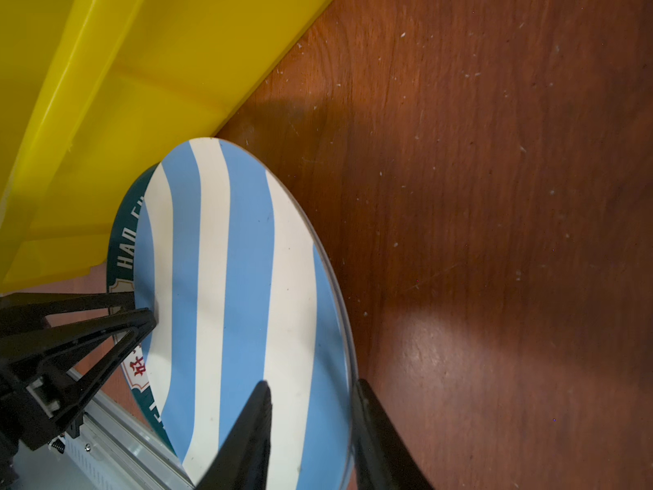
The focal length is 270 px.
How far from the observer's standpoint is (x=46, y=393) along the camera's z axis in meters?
0.169

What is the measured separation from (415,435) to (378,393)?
0.088 feet

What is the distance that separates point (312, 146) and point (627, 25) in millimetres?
134

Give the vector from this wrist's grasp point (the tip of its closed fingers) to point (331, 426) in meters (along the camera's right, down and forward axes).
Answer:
(0.008, 0.015, 0.009)

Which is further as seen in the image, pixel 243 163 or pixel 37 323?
pixel 37 323

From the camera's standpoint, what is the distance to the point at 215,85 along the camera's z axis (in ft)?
0.514

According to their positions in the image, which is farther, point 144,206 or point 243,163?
point 144,206

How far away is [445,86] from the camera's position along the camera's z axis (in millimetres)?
132

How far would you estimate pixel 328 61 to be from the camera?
0.156m

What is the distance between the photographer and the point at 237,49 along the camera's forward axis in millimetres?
143

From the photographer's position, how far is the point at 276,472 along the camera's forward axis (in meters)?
0.128

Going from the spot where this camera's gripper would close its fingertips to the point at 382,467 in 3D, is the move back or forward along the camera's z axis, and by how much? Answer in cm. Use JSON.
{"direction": "back", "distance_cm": 3.3}

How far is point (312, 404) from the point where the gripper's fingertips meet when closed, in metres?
0.021

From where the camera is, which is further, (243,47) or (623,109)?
(243,47)

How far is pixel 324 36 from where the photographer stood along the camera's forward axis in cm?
15.6

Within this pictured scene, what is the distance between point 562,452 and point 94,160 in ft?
0.905

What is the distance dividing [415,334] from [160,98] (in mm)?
182

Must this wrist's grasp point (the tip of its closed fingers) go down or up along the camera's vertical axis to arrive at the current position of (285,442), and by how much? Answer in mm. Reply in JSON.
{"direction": "down", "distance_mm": 34}

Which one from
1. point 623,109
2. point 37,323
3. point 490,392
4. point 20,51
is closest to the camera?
point 623,109

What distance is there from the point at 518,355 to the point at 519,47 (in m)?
0.125

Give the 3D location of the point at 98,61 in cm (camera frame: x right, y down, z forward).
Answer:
(-9.2, -7.0, 10.4)

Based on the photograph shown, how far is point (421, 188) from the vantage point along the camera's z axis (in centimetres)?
14.2

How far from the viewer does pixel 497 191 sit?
0.128 meters

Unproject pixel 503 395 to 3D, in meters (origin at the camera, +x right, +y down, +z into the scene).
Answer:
(0.082, 0.066, 0.135)

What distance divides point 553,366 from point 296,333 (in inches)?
4.40

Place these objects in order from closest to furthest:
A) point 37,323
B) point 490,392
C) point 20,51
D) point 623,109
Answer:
point 623,109, point 490,392, point 37,323, point 20,51

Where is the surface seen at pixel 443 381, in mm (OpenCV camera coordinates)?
(60, 65, 146)
